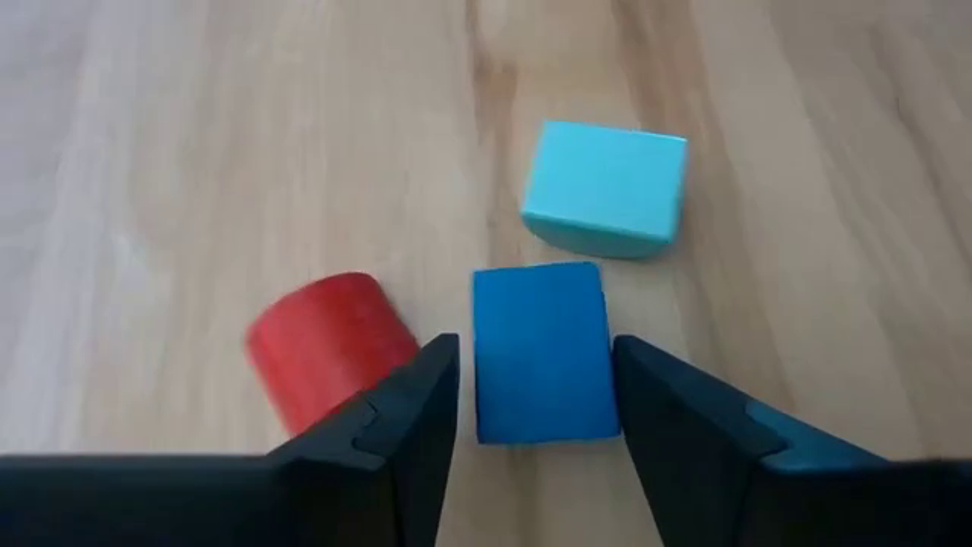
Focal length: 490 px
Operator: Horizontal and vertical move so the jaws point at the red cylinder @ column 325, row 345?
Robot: Left by 1.9 in; up by 0.1 in.
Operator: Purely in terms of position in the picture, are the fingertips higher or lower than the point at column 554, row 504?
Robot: Higher.
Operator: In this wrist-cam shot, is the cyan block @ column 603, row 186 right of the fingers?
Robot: Yes.
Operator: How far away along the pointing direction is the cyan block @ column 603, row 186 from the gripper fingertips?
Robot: 0.9 in.
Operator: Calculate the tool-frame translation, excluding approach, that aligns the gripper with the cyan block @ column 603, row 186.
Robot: Right by 0.7 in; up by 1.4 in.
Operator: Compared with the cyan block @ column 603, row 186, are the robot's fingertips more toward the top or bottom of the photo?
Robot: Bottom.
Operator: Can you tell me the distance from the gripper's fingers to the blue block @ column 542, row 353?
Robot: 0.2 in.
